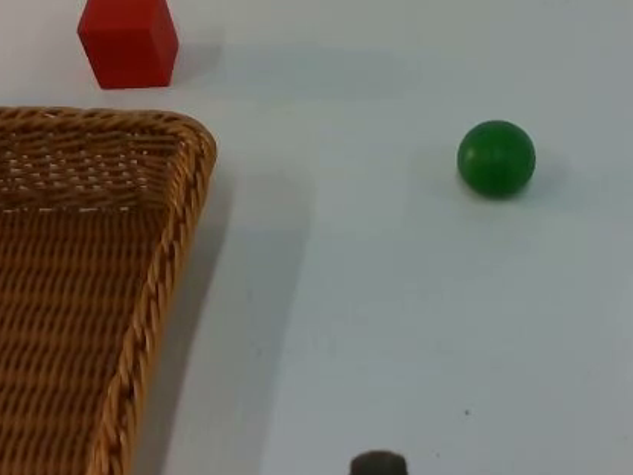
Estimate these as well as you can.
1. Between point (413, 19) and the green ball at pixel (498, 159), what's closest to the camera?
The green ball at pixel (498, 159) is closer.
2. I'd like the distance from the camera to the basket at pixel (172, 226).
Roughly 46.4 centimetres.
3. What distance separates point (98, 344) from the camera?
It's 48.0 centimetres away.
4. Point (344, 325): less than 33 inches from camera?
yep
